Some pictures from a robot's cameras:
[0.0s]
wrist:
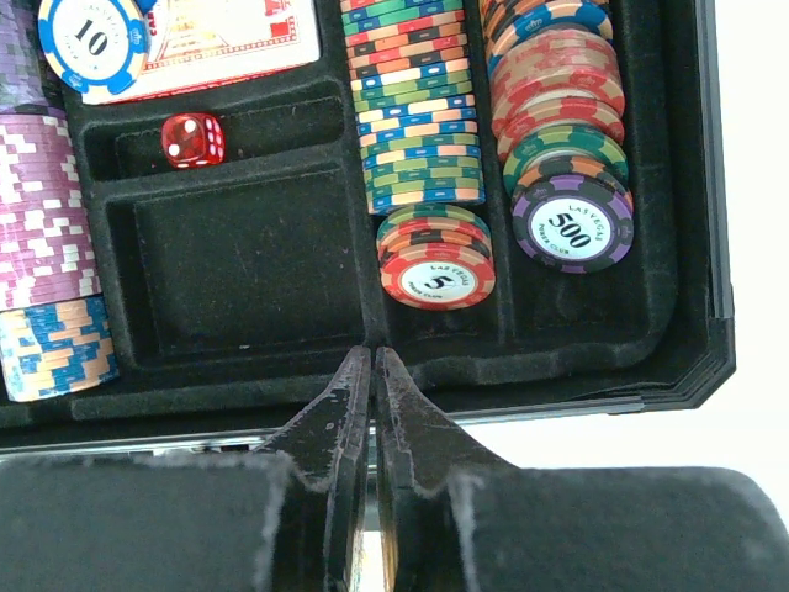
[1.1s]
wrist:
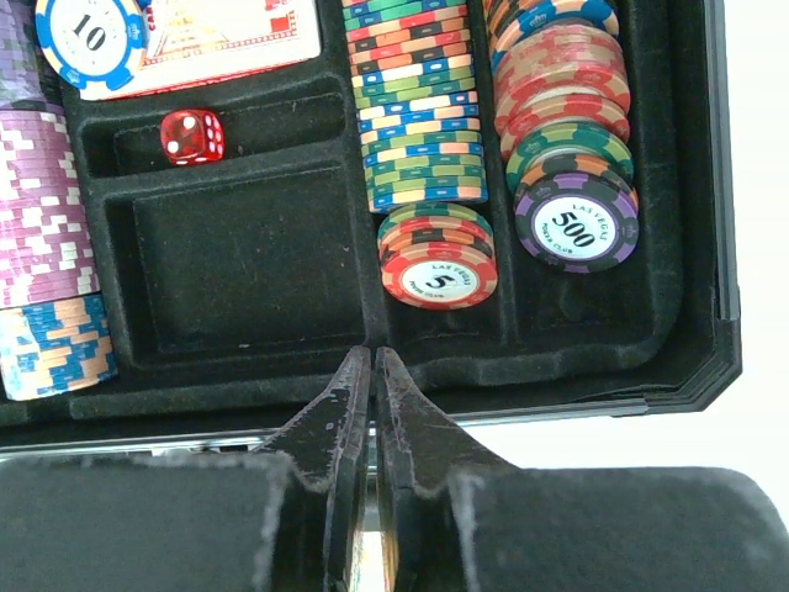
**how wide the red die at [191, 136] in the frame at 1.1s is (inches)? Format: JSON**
{"estimate_in": 0.9}

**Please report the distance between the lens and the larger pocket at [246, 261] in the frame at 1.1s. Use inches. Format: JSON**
{"estimate_in": 8.3}

